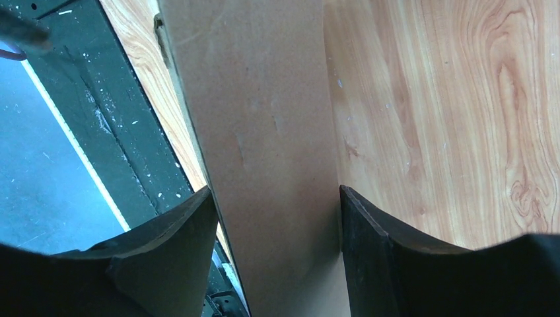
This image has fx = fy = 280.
the box near (264, 99) z distance from camera ... 9 centimetres
the spot at pixel (380, 269) camera distance ... 8 centimetres
the spot at pixel (471, 216)–the box near (264, 99) distance ... 34 centimetres
Euclidean the spot at pixel (424, 102)–the spot at pixel (429, 193) ... 10 centimetres
the spot at pixel (424, 102) depth value ... 28 centimetres
